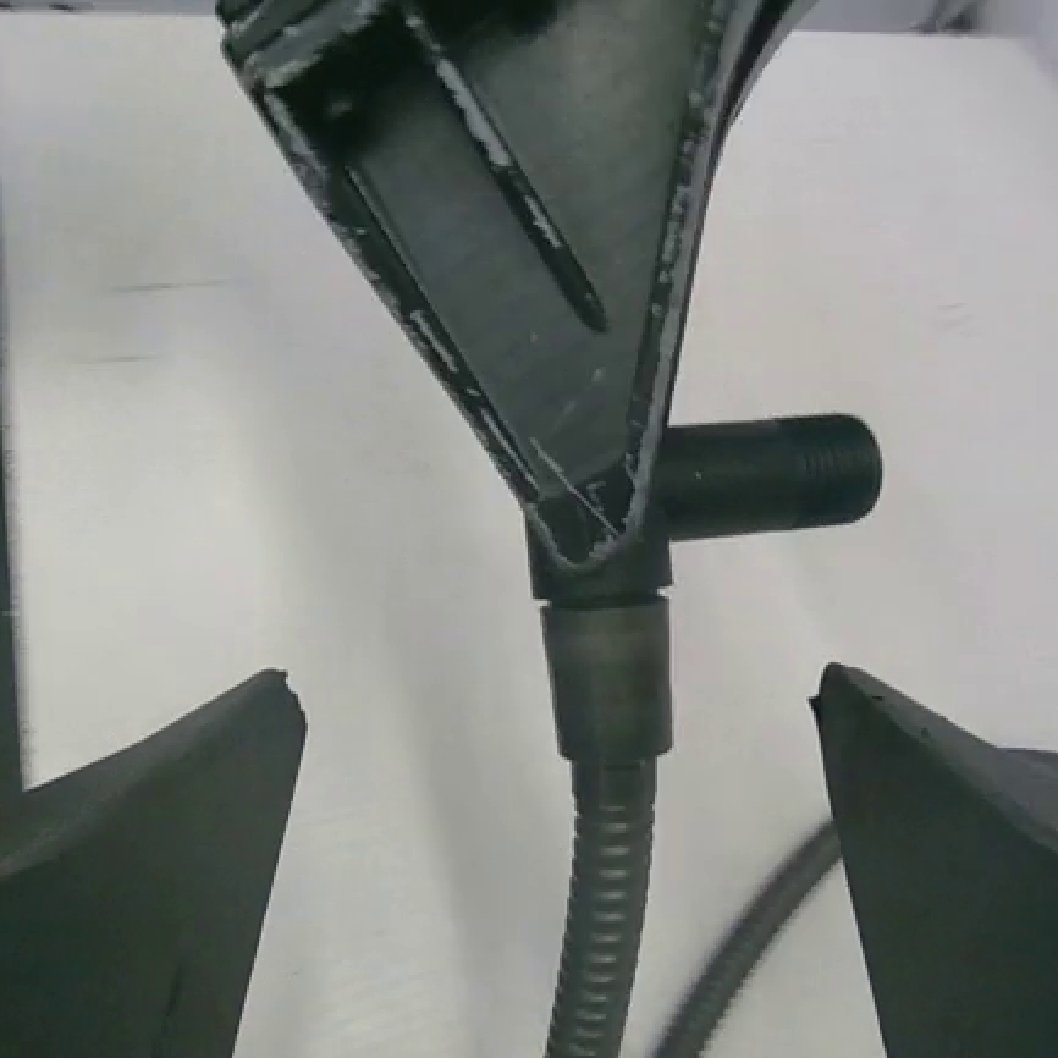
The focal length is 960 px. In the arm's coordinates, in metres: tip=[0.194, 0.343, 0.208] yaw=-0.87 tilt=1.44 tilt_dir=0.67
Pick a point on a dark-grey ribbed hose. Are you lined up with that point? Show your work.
Dark-grey ribbed hose: at (612, 841)
Where the gripper would land if lowered vertically: (551, 710)
Error right in the picture ≈ 0.013 m
Error up in the picture ≈ -0.017 m
Picture right, in the arm's axes = (cos(yaw), sin(yaw)) = (cos(-0.87), sin(-0.87)) = (0.645, -0.764)
Picture up, in the arm's axes = (-sin(yaw), cos(yaw)) = (0.764, 0.645)
Move = error right × picture right + error up × picture up = 0.013 × (0.645, -0.764) + (-0.017) × (0.764, 0.645) = (-0.005, -0.021) m
New position = tip + move = (0.194, 0.343) + (-0.005, -0.021) = (0.189, 0.322) m
Length of the move = √((-0.005)² + (-0.021)²) = 0.022 m
Lined up (within 0.02 m)? 0.022 ≥ 0.02, so no
